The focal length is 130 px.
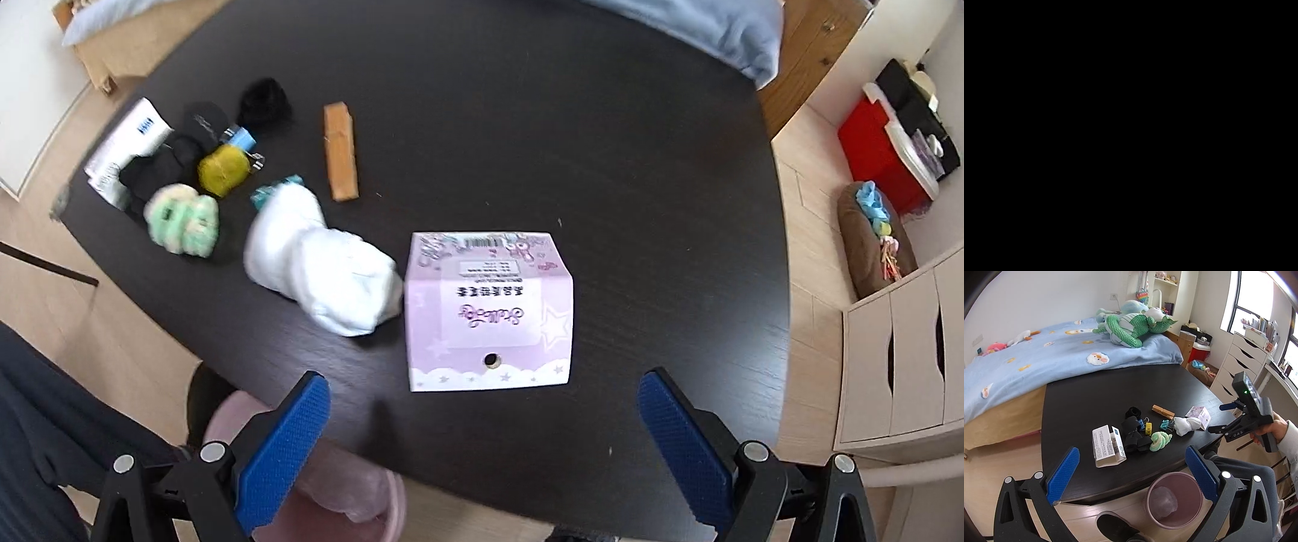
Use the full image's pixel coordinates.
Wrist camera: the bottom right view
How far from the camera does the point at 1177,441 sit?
11.06 inches

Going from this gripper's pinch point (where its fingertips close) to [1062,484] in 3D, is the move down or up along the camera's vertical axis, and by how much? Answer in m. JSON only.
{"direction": "down", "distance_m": 0.018}

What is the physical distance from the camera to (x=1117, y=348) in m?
0.496

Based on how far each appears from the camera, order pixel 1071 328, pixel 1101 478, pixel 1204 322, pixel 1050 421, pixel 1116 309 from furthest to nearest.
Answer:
1. pixel 1204 322
2. pixel 1116 309
3. pixel 1071 328
4. pixel 1050 421
5. pixel 1101 478

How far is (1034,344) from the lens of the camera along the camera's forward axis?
648 mm

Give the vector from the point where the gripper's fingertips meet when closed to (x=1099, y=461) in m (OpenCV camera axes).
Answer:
(-0.058, 0.053, 0.081)

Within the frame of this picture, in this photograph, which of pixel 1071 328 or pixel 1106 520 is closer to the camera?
pixel 1106 520

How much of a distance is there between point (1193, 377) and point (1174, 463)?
41.1cm

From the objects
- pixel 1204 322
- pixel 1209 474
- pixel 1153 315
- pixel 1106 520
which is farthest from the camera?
pixel 1204 322

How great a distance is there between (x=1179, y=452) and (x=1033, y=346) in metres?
1.054

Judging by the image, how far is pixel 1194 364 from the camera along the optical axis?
1.292 metres

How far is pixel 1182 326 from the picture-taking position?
1.411 meters

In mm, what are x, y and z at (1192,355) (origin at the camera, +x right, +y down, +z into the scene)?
(780, -737, 1417)

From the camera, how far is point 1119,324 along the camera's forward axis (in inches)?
19.70

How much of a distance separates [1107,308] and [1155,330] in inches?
38.93

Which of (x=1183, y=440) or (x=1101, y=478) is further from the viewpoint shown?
(x=1183, y=440)

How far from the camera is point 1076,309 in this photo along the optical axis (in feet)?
3.128

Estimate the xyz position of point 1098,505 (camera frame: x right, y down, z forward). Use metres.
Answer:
(-0.153, 0.421, 0.450)

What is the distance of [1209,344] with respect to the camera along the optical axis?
1386 millimetres

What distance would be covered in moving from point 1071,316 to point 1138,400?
4.484 feet

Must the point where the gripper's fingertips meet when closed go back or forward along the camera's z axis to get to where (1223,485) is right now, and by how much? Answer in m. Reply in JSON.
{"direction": "back", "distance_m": 0.075}

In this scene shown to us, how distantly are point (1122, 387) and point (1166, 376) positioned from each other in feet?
0.628

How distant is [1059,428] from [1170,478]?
1.367 feet

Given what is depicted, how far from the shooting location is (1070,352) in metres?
0.495

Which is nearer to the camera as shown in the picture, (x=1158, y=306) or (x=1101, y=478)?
(x=1101, y=478)

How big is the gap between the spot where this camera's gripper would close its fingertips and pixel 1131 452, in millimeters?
132

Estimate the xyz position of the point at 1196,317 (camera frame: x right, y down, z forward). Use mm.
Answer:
(944, -1398, 1325)
